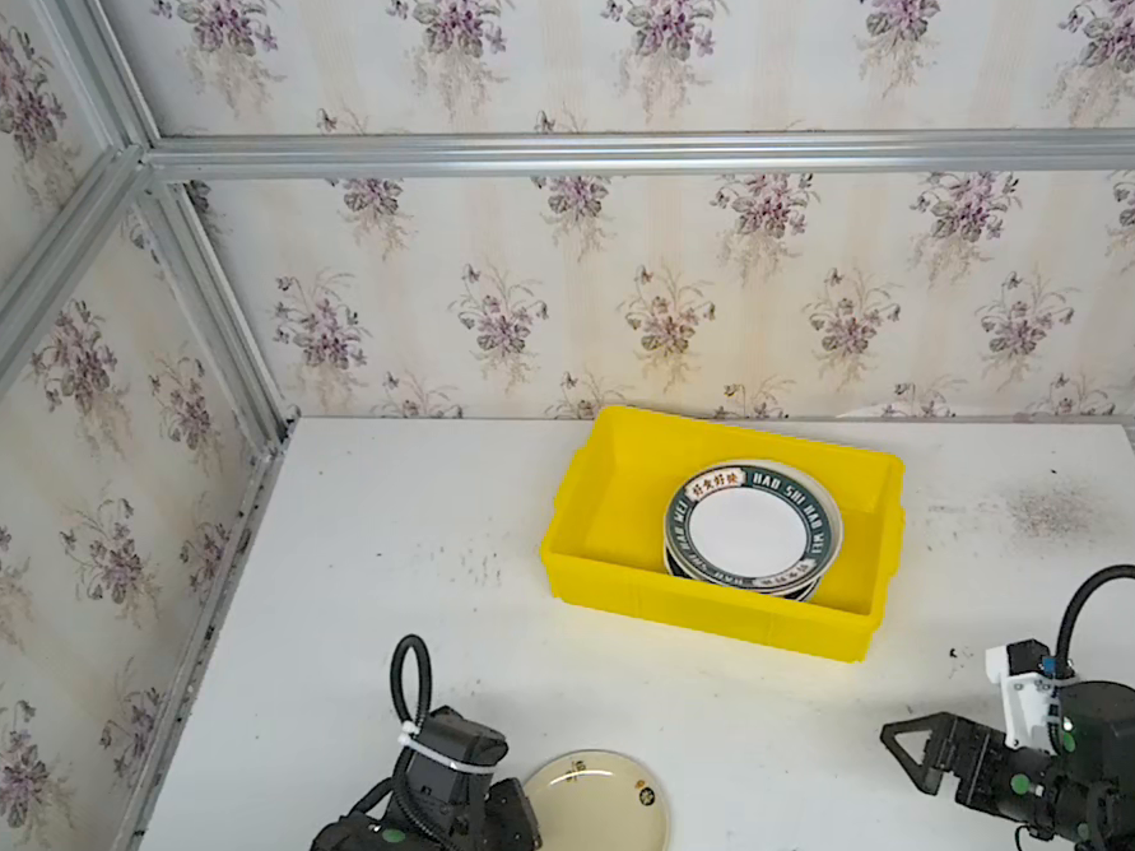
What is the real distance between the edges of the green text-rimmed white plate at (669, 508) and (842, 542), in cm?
19.6
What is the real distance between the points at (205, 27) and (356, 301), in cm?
32.5
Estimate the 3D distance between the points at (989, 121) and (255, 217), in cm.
84.3
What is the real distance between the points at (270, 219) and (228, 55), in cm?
19.2
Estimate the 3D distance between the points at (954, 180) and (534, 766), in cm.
79.0
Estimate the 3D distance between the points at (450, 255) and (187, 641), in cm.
54.2
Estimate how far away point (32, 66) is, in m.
0.826
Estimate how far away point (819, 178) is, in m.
1.057
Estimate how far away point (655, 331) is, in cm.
120.5
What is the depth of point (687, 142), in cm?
103.0
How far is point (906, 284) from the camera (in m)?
1.160
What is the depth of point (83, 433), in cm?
90.0
